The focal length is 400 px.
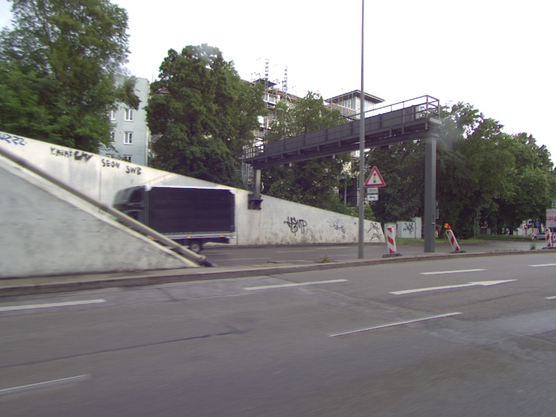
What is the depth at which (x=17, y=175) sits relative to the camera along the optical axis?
808 centimetres

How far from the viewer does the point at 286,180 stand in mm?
34423

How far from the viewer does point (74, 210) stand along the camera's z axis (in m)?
8.78

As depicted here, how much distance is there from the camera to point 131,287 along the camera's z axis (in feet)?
25.7

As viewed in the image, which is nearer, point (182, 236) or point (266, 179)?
point (182, 236)

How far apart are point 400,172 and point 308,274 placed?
35.9m

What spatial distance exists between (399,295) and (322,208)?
2400 centimetres

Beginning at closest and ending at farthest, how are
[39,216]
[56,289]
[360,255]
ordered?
1. [56,289]
2. [39,216]
3. [360,255]

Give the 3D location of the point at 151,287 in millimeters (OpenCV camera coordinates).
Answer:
(-2638, 1583, 8014)

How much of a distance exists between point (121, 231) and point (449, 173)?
41.6m

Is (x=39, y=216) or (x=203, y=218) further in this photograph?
(x=203, y=218)

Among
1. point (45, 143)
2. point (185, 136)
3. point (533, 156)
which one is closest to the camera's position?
point (45, 143)

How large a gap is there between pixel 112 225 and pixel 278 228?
20.2 m

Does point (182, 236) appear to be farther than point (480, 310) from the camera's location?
Yes

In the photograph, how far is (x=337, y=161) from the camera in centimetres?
3426

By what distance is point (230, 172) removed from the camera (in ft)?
96.8

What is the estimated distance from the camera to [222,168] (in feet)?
97.7

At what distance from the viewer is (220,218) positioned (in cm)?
2069

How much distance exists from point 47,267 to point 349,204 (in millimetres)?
28738

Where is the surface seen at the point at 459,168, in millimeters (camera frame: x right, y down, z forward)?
(18491, -3903, 43117)

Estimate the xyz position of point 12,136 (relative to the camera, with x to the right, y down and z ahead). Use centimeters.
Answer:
(-1323, -348, 1879)

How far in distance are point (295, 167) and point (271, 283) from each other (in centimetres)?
2556

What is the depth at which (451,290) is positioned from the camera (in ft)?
29.2
